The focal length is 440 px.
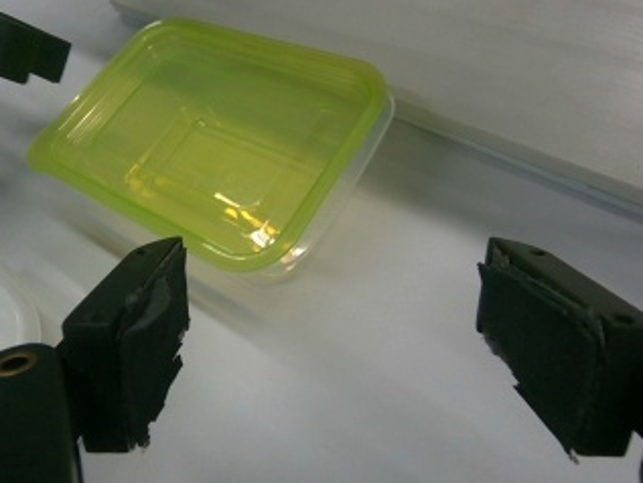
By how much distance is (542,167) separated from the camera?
8.05 inches

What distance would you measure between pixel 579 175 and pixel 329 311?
12.3 cm

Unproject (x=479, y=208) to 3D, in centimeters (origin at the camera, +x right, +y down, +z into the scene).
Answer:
(7.3, -1.6, 20.9)

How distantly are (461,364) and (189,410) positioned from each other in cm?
11.6

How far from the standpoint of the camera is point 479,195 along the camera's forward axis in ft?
0.695

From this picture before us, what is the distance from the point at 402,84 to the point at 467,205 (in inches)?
2.90

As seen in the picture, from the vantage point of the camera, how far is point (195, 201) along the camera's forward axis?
23.2 centimetres

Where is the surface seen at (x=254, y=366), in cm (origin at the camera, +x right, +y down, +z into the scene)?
(-3.0, 5.5, 19.2)

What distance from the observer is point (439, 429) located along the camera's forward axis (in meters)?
0.171

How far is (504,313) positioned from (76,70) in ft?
1.112

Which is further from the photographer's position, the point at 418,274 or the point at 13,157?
the point at 13,157

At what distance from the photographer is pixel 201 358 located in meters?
0.198

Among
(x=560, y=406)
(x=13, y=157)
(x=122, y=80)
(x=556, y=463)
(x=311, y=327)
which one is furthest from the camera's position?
(x=13, y=157)

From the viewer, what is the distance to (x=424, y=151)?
22.8 cm

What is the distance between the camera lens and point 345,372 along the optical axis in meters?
0.185

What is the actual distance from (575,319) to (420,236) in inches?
5.32

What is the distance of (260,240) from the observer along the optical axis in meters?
0.215

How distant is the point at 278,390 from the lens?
0.611 feet

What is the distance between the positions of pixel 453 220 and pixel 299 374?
0.325ft

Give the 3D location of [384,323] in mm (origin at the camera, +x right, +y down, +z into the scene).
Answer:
(27, 35, 192)

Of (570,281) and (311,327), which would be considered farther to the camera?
(311,327)

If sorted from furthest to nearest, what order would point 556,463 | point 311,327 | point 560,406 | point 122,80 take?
point 122,80 → point 311,327 → point 556,463 → point 560,406
